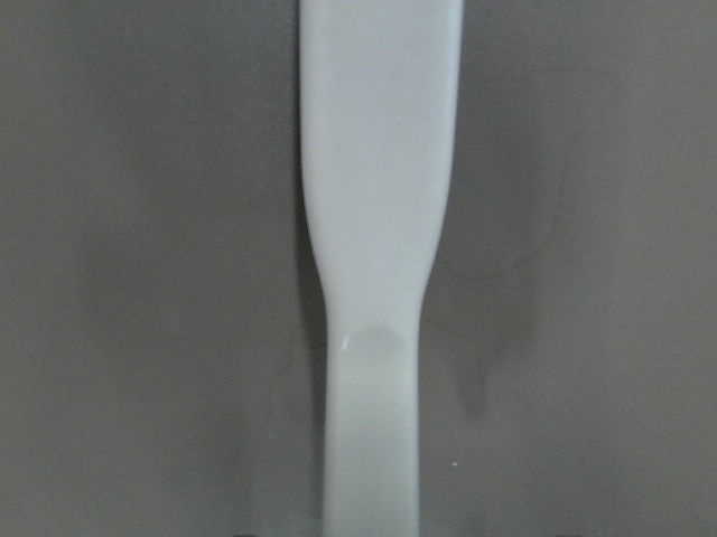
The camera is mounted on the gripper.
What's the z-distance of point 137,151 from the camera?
The depth is 17.4 centimetres.

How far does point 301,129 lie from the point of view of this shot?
Roughly 17.7 centimetres from the viewpoint.

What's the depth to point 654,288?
The camera is 19.7 centimetres from point 654,288.

